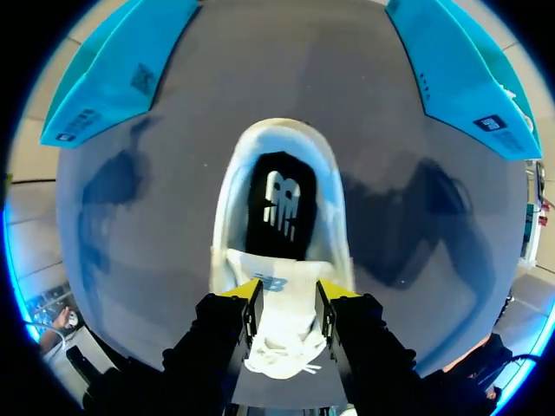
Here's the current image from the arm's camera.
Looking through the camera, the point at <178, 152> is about 192 mm away.
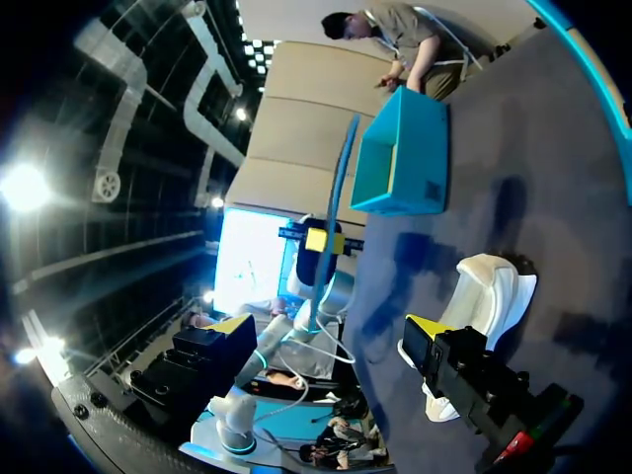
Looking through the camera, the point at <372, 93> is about 1983 mm away.
